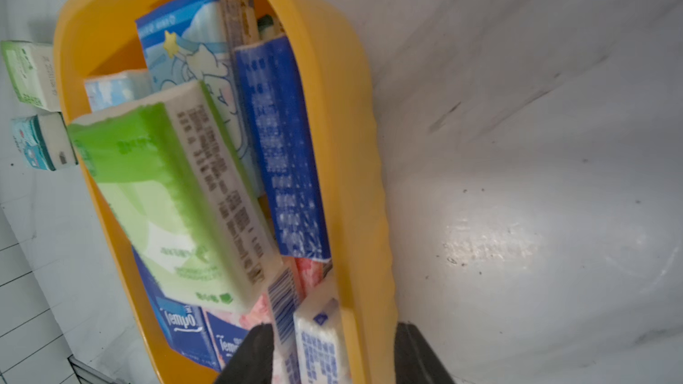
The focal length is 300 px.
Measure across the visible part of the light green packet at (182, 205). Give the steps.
Physical size ≈ 4.7 cm
Edge pixels: (125, 232), (246, 177)
Size in the image = √((246 - 125)² + (232 - 177)²) = 133 px
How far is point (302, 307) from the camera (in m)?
0.134
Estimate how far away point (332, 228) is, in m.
0.094
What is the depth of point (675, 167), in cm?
9.6
